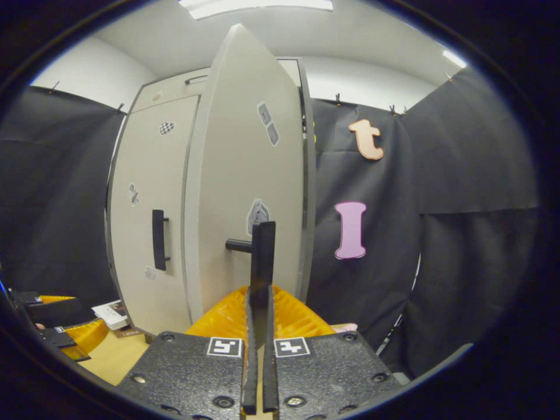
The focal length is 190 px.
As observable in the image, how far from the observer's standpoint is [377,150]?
0.877 m

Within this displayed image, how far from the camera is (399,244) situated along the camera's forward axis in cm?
85.1

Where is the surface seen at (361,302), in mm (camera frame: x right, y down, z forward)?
(478, 581, 870)

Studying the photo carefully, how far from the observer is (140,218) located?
35.3 cm

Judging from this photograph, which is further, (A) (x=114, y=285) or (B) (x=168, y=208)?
(A) (x=114, y=285)

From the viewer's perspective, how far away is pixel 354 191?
0.886 meters

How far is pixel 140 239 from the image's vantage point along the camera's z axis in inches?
13.90

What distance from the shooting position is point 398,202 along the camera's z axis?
2.824 feet

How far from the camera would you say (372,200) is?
871mm

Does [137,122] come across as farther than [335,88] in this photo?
No

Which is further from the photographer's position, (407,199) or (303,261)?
(407,199)

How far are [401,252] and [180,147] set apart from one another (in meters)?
1.099

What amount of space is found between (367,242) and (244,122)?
89.9 centimetres

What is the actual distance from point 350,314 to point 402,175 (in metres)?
0.926

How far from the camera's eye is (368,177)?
88.2cm

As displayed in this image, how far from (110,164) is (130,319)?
3.323ft

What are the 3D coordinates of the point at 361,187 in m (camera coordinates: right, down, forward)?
(0.418, -0.129, 0.882)

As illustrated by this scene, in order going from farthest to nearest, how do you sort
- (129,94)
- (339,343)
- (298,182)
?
(129,94) > (298,182) > (339,343)

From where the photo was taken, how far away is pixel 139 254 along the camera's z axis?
0.354 metres

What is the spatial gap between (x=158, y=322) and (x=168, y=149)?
540 millimetres

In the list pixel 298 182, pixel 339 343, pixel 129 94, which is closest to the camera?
pixel 339 343

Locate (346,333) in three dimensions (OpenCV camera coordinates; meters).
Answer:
(0.033, 0.063, 0.064)

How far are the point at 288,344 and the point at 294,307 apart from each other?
0.042 metres
